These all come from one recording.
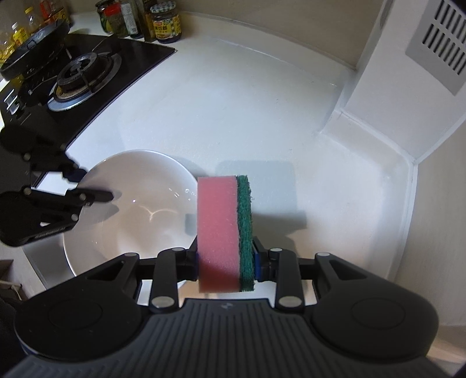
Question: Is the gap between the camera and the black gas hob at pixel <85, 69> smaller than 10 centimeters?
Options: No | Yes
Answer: No

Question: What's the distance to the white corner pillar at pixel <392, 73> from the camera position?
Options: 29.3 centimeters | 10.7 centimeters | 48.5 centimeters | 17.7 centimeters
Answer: 17.7 centimeters

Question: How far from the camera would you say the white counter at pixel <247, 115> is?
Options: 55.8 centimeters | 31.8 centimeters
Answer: 31.8 centimeters

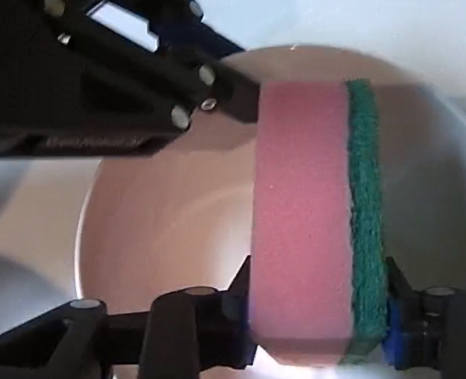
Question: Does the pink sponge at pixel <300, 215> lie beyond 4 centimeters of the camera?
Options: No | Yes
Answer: Yes

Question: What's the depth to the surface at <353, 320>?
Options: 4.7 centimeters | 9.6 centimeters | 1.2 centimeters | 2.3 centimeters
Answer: 9.6 centimeters

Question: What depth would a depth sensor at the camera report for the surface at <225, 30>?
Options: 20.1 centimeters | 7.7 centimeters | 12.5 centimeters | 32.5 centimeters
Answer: 32.5 centimeters

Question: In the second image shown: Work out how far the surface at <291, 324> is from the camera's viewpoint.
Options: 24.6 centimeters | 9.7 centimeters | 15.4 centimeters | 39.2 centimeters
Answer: 9.7 centimeters

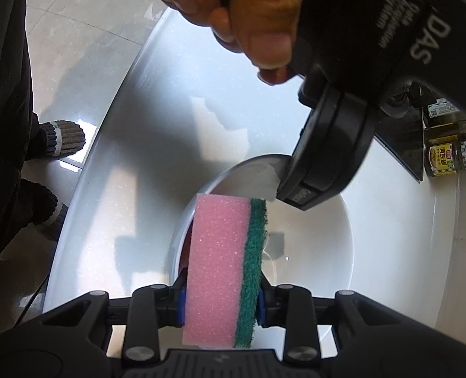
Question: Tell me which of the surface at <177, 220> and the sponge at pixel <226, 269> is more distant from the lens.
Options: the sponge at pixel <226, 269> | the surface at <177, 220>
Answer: the surface at <177, 220>

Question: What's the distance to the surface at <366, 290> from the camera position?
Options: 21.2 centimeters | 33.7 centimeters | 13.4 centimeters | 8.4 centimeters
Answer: 33.7 centimeters

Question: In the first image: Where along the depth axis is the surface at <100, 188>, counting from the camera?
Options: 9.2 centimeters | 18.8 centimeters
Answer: 18.8 centimeters

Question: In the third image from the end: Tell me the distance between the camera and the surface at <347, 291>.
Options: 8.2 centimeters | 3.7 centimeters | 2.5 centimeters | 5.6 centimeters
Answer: 5.6 centimeters

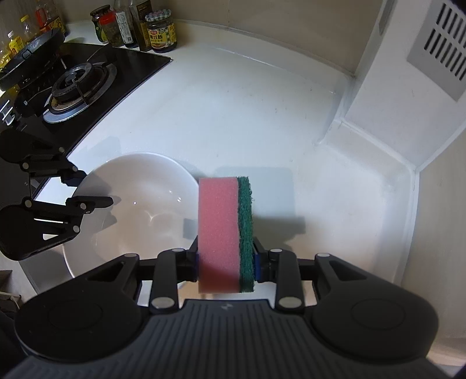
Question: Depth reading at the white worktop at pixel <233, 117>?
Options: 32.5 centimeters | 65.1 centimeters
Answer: 32.5 centimeters

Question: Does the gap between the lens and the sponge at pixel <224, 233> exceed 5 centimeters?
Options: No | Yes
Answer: Yes

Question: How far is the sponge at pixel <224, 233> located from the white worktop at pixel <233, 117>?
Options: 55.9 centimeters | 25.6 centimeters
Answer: 25.6 centimeters

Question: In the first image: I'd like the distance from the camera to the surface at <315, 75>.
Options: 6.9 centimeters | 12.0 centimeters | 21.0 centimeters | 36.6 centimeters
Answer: 36.6 centimeters

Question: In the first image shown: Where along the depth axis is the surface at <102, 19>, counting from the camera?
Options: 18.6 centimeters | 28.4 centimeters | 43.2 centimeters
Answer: 43.2 centimeters

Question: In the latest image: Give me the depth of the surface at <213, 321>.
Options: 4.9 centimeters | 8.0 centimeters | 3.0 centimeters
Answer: 4.9 centimeters

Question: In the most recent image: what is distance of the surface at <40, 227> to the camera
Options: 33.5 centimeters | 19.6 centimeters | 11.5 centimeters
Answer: 11.5 centimeters

